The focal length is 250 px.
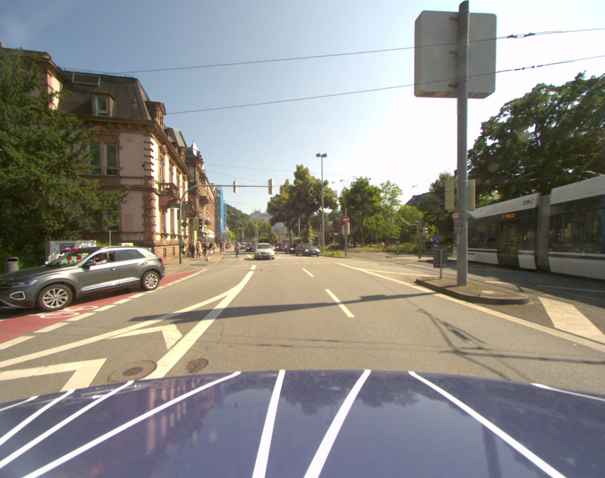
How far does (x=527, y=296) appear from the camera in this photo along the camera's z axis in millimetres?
8344

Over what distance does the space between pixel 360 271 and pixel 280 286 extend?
6.95 meters

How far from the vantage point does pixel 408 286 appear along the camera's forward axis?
1004 cm

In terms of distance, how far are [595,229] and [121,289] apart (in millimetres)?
15250

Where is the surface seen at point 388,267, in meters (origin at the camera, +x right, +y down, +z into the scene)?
(5.93, 1.99, 18.21)

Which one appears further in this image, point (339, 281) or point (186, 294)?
point (339, 281)

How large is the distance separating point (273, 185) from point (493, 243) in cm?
1604

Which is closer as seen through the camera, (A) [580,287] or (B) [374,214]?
(A) [580,287]

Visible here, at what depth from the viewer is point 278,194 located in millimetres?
48501

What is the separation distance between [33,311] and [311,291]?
7.56 m

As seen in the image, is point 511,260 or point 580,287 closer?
point 580,287

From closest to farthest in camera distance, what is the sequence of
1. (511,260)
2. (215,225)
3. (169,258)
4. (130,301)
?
1. (130,301)
2. (511,260)
3. (169,258)
4. (215,225)

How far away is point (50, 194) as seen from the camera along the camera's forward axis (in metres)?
9.67

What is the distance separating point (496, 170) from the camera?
39226 millimetres

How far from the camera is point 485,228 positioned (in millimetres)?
16145

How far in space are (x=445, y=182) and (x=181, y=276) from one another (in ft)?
212

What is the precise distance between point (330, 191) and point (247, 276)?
2853cm

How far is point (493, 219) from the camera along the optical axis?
15.4 metres

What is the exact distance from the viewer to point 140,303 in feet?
22.7

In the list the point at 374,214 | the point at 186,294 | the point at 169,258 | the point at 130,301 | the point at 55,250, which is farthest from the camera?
the point at 374,214

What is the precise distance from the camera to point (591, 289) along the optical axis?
954cm

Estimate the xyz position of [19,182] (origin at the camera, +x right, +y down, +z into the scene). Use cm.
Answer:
(-1106, -220, 899)

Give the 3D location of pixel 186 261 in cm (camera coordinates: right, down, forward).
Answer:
(-998, 197, 2072)
